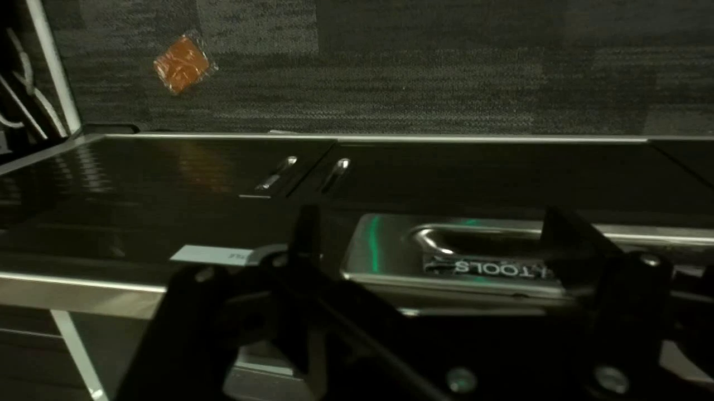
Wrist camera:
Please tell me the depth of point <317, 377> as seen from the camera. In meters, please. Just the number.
0.102

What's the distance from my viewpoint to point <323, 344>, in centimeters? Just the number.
9.9

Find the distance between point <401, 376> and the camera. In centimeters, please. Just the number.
7.2

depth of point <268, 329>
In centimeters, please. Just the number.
11.6

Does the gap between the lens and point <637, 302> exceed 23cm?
No

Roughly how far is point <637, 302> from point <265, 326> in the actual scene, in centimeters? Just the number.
9.3

